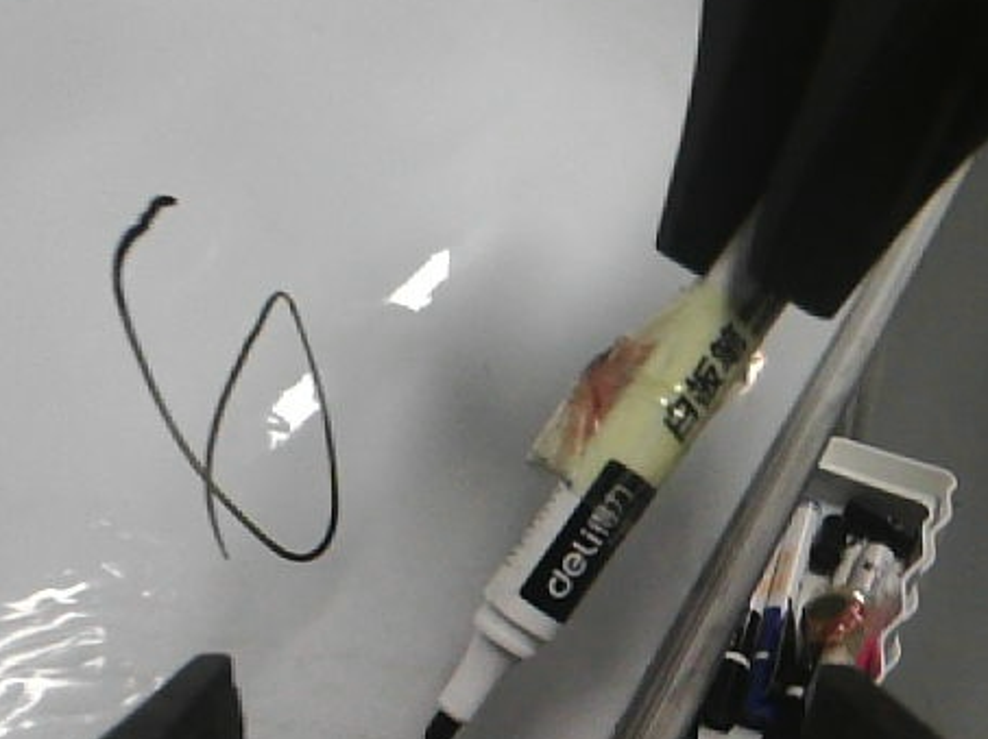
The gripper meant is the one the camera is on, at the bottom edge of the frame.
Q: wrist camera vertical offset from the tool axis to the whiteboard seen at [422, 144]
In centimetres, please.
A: up: 4.0
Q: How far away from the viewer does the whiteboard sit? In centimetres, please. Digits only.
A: 30.5
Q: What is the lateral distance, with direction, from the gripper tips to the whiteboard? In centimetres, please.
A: left: 2.5
